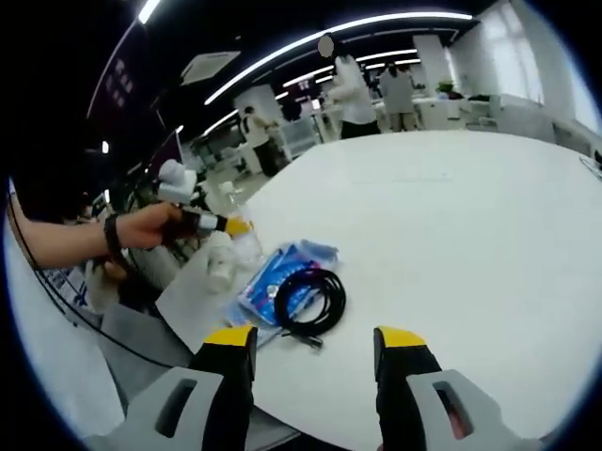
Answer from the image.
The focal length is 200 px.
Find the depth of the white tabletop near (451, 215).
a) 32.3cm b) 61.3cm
a
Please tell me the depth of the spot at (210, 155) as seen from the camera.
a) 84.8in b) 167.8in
b
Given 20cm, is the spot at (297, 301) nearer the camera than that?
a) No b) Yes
a
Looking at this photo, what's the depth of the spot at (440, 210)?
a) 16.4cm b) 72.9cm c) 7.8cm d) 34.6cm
d
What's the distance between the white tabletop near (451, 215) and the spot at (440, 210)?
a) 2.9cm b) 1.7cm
a
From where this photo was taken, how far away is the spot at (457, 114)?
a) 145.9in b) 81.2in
b
